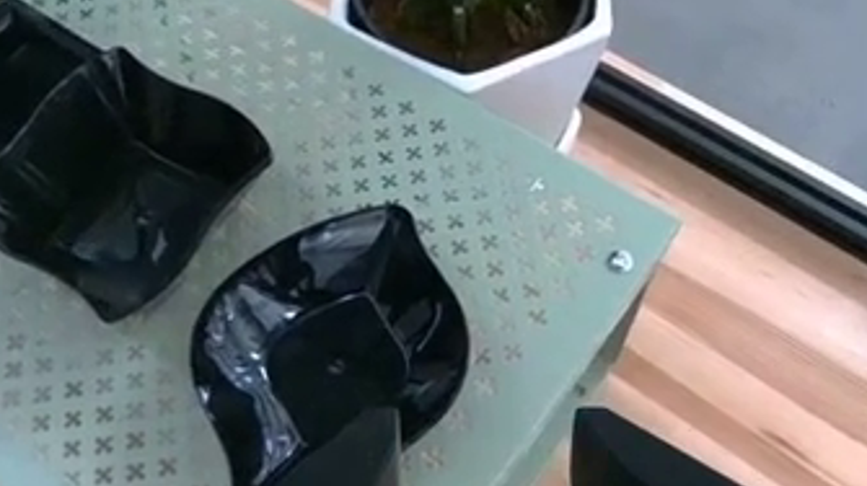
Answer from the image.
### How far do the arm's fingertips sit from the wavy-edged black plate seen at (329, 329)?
17.3 cm.

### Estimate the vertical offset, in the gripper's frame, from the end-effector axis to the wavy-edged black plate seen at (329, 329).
Down by 5.3 cm.

